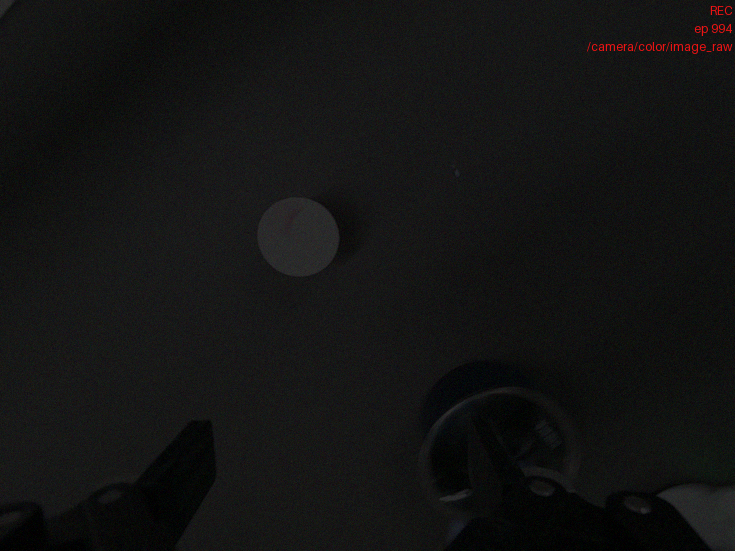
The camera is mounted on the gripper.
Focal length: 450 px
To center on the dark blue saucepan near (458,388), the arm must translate right.
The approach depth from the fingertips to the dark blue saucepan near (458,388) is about 32 cm.
